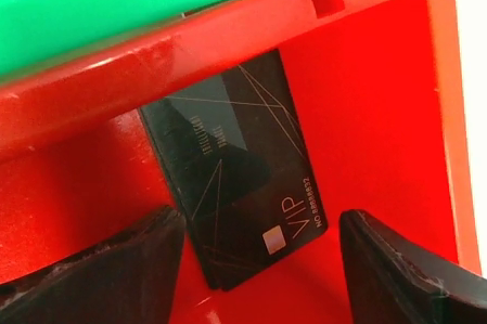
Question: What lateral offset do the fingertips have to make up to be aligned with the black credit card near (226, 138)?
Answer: Left 0.013 metres

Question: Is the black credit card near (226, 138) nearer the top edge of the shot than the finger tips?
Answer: Yes

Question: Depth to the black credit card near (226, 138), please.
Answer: About 0.153 metres

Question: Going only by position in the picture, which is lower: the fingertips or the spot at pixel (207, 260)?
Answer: The spot at pixel (207, 260)

